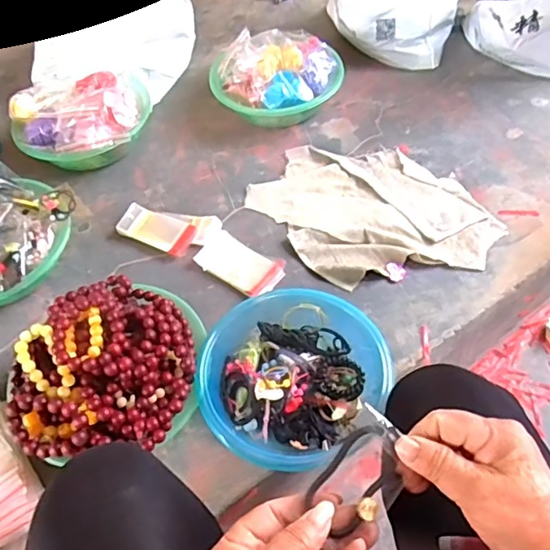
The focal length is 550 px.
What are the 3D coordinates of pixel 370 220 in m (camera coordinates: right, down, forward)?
(0.150, -0.086, 0.870)

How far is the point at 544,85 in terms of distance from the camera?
1.070 meters

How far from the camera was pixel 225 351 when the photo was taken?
0.714 m

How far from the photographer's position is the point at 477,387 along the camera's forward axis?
567mm

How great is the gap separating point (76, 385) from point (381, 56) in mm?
880

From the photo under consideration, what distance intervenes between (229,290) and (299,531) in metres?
0.508

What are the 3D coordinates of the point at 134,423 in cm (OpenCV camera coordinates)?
(-15.3, 16.2, 60.4)

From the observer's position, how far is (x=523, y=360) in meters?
0.926

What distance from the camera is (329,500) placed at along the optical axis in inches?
13.52

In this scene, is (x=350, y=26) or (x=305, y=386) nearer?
(x=305, y=386)

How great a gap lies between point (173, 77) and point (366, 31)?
0.397 m

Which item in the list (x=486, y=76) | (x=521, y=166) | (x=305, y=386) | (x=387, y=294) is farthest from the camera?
(x=486, y=76)

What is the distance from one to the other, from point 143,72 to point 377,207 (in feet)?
1.911

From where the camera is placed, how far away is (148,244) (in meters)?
0.863

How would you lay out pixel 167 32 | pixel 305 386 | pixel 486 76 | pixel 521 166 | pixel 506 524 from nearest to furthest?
pixel 506 524
pixel 305 386
pixel 521 166
pixel 486 76
pixel 167 32

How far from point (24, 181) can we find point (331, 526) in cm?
73.6

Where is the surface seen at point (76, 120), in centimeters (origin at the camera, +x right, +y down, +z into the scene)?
(-33.1, -25.9, 92.7)

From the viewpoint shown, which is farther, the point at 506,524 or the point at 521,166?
the point at 521,166

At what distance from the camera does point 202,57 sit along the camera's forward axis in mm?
1179

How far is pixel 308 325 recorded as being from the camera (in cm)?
73.8

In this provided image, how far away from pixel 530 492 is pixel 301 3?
4.150ft

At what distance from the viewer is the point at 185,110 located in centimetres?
107.8

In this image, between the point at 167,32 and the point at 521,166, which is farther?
the point at 167,32
